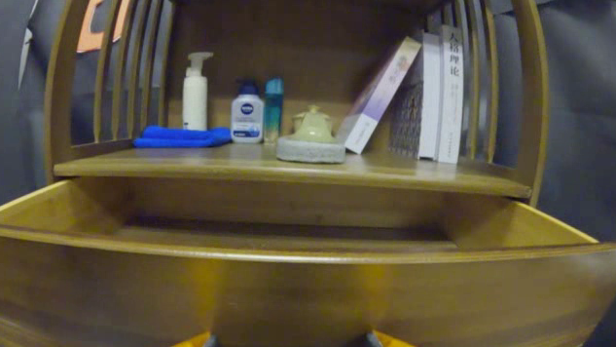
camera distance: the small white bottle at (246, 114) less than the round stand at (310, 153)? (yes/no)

no

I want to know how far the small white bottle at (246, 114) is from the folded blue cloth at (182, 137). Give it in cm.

It's about 14.8 centimeters.

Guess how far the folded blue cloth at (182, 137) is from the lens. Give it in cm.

Roughly 46.9 centimeters.

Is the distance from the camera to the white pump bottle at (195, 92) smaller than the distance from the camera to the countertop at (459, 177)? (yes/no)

no

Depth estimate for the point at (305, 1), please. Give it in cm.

Looks like 57.0 centimeters.

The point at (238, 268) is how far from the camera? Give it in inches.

About 4.7 inches from the camera.

